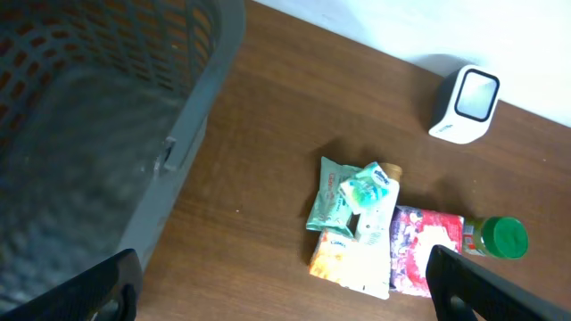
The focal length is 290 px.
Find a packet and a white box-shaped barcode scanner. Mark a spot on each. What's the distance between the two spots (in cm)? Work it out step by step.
Packet: pixel (332, 212), depth: about 46.0 cm
White box-shaped barcode scanner: pixel (467, 98), depth: about 51.5 cm
Difference in the image plane: about 31.7 cm
Depth difference = 51.5 - 46.0 = 5.5 cm
Distance = sqrt(difference in the image plane^2 + depth difference^2) = sqrt(31.7^2 + 5.5^2) = 32.2 cm
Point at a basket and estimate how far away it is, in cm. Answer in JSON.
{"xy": [116, 63], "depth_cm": 42.3}
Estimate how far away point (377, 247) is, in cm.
45.7
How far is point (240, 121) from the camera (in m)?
0.501
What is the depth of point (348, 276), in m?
0.454
